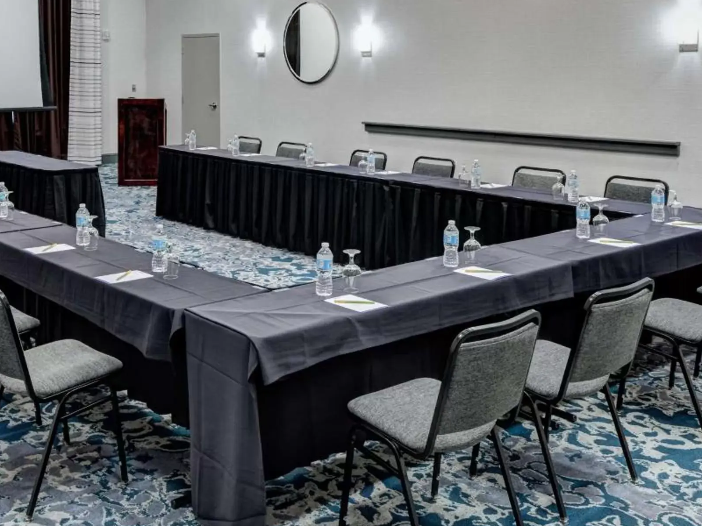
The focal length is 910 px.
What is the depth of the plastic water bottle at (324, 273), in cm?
348.2
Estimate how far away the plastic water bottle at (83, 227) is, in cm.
444.9
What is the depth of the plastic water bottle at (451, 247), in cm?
398.0
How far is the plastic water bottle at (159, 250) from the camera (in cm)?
389.5
